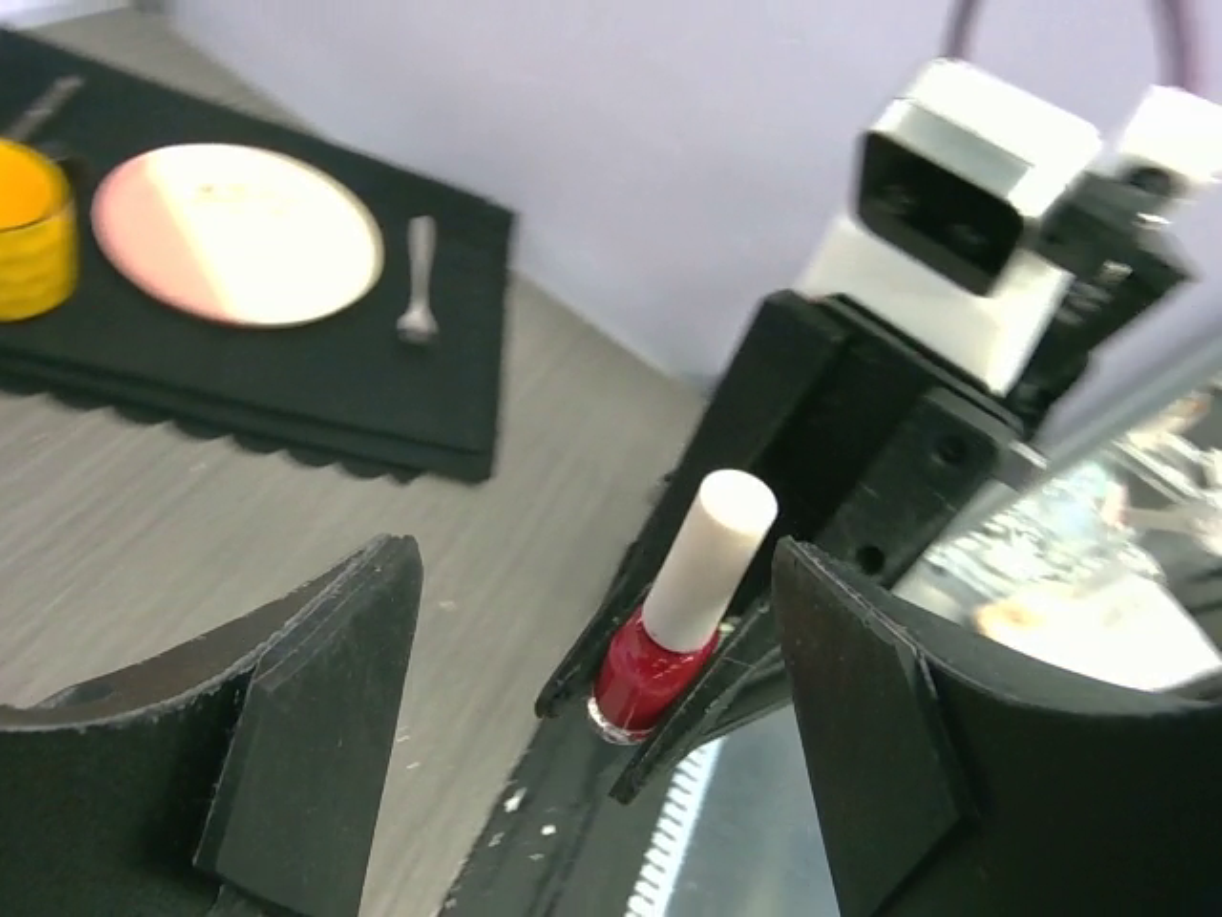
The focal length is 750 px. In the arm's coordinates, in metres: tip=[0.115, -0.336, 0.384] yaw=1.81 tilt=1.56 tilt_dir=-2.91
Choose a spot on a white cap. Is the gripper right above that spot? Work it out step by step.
White cap: at (732, 514)
Spot straight below the gripper: (325, 885)
Error right in the image ≈ 0.015 m
Error up in the image ≈ -0.003 m
Image right, in the arm's axes = (cos(yaw), sin(yaw)) = (cos(1.81), sin(1.81)) = (-0.237, 0.972)
Image up, in the arm's axes = (-sin(yaw), cos(yaw)) = (-0.972, -0.237)
Move = error right × image right + error up × image up = 0.015 × (-0.237, 0.972) + (-0.003) × (-0.972, -0.237) = (-0.001, 0.015) m
New position = tip + move = (0.115, -0.336) + (-0.001, 0.015) = (0.114, -0.321) m
Distance to move = √((-0.001)² + 0.015²) = 0.015 m
Lined up (within 0.02 m)? 0.015 < 0.02, so yes
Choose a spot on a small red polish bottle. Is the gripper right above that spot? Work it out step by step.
Small red polish bottle: at (659, 650)
Spot straight below the gripper: (325, 885)
Error right in the image ≈ 0.022 m
Error up in the image ≈ -0.008 m, ignoring height (the point only appears above the landing spot because of the viewpoint)
Image right, in the arm's axes = (cos(yaw), sin(yaw)) = (cos(1.81), sin(1.81)) = (-0.237, 0.972)
Image up, in the arm's axes = (-sin(yaw), cos(yaw)) = (-0.972, -0.237)
Move = error right × image right + error up × image up = 0.022 × (-0.237, 0.972) + (-0.008) × (-0.972, -0.237) = (0.003, 0.023) m
New position = tip + move = (0.115, -0.336) + (0.003, 0.023) = (0.118, -0.313) m
Distance to move = √(0.003² + 0.023²) = 0.023 m
Lined up (within 0.02 m)? 0.023 ≥ 0.02, so no
